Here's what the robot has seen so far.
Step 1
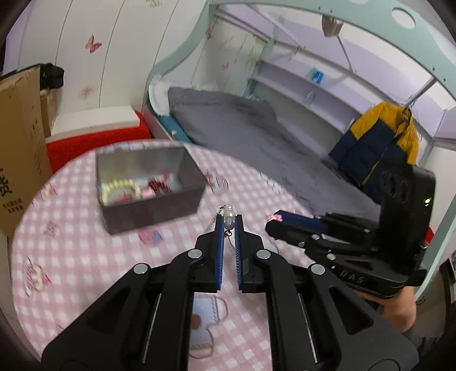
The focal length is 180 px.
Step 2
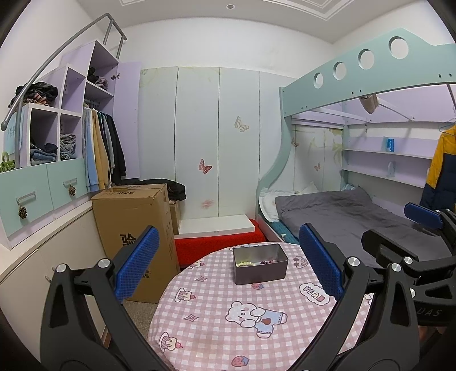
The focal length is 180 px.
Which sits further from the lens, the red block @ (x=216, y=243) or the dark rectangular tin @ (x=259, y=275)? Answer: the red block
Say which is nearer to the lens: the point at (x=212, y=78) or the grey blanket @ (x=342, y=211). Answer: the grey blanket @ (x=342, y=211)
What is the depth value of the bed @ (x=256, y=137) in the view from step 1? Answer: 1128 millimeters
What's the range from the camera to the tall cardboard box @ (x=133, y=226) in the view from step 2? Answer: 854 millimeters
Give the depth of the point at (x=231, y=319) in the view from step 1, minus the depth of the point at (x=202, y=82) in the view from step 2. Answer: -1310 millimeters
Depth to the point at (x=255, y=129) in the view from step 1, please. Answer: 1223 millimeters
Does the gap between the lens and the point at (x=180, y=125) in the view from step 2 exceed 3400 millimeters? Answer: no
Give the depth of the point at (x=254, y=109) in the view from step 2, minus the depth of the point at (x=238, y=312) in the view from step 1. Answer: 1425 millimeters
